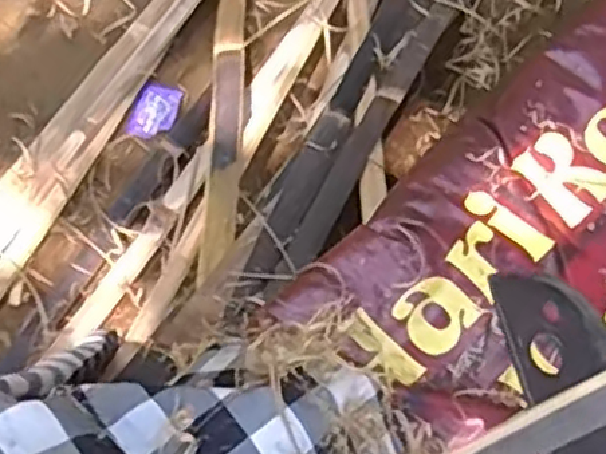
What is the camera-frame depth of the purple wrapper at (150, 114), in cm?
117.8
